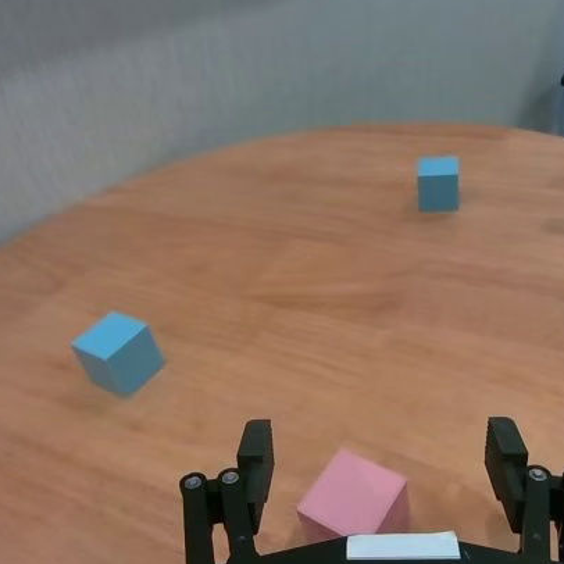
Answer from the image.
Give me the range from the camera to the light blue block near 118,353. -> Roughly 0.284 meters.
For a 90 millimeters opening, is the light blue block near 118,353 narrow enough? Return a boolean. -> True
